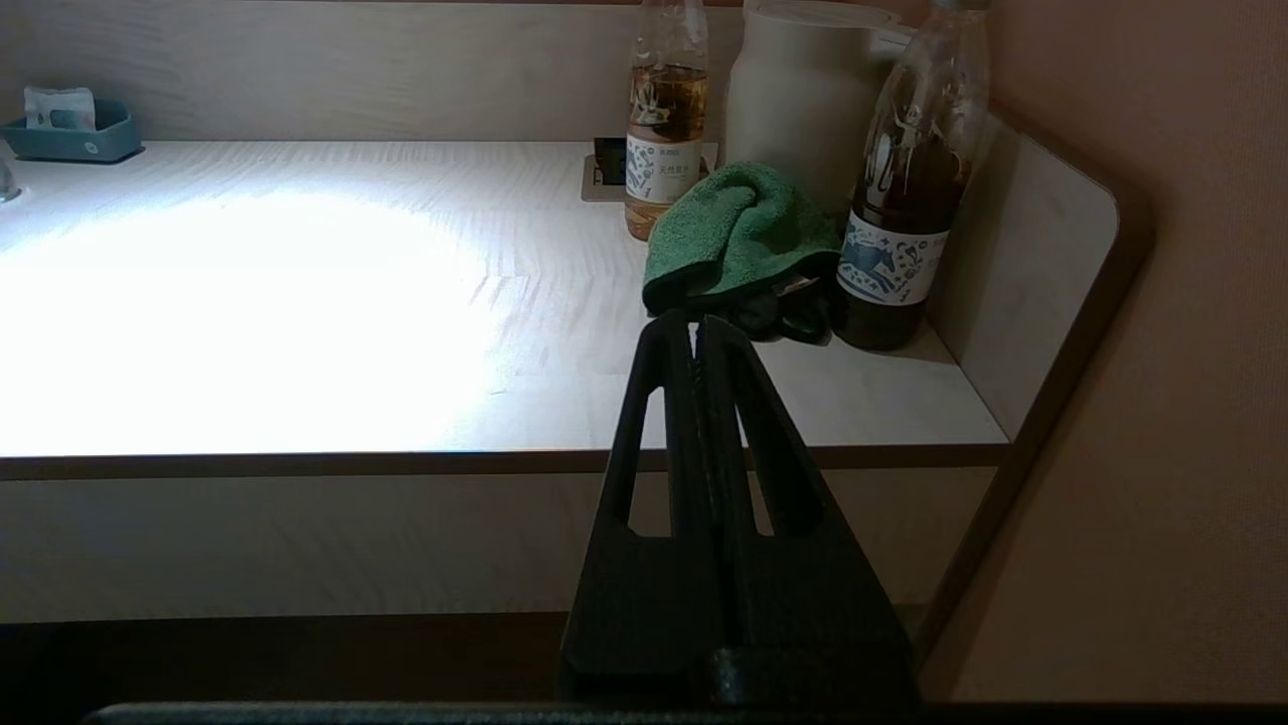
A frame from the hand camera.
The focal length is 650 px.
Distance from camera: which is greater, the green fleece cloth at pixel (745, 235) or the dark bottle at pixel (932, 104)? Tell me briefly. The green fleece cloth.
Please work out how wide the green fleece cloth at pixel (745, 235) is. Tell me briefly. About 13.6 cm across.
